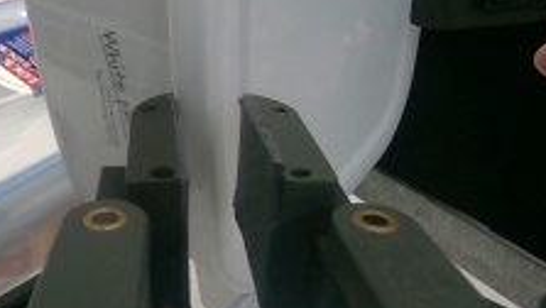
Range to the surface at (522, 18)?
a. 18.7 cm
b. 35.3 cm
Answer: a
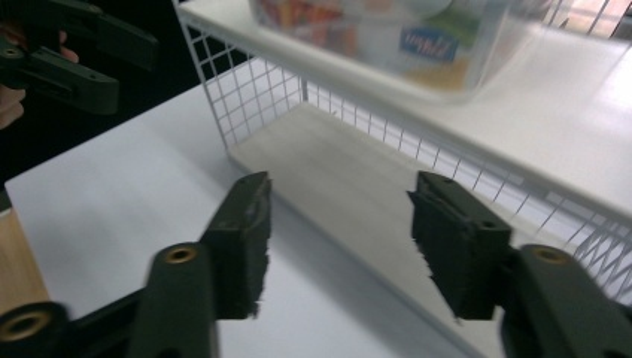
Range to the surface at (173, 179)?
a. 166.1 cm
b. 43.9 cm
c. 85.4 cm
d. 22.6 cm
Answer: b
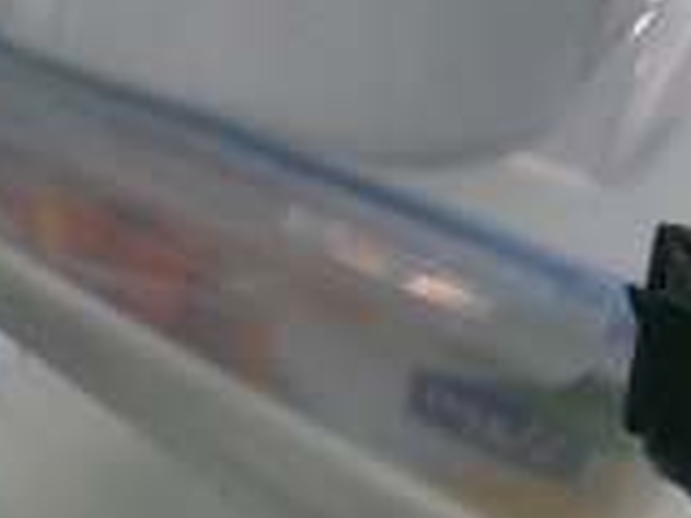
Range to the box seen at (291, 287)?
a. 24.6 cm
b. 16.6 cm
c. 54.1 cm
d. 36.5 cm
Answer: b
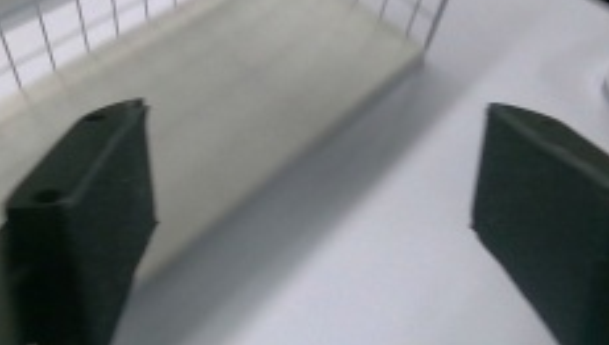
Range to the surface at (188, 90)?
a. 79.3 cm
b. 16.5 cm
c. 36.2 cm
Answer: c
